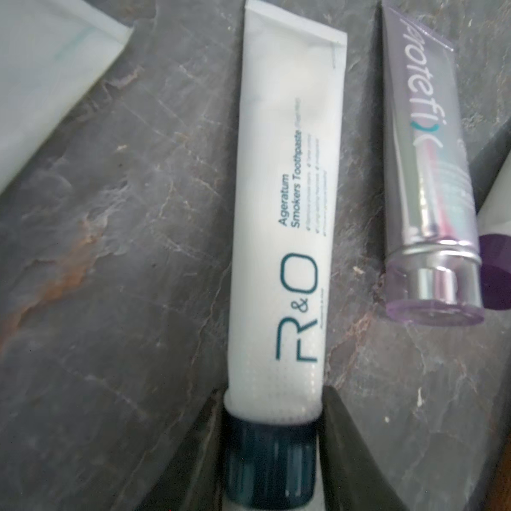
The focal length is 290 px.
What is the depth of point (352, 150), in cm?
12.9
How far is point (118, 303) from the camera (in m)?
0.088
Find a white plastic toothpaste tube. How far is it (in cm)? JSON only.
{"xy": [278, 220], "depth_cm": 9.2}
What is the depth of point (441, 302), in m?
0.104
